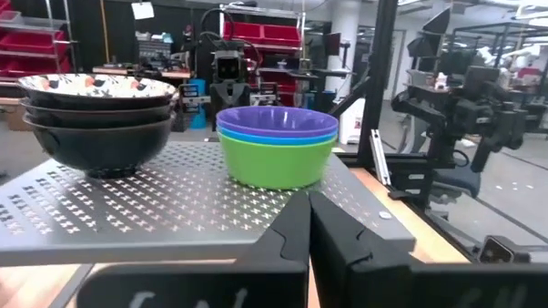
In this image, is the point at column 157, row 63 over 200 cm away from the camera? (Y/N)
Y
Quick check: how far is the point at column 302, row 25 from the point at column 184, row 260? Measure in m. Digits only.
4.605
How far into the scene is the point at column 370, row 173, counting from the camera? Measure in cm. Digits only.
76.5
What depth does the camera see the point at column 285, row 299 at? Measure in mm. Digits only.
34
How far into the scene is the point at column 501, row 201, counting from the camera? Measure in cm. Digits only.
268.1
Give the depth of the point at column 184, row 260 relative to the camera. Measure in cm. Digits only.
18.8
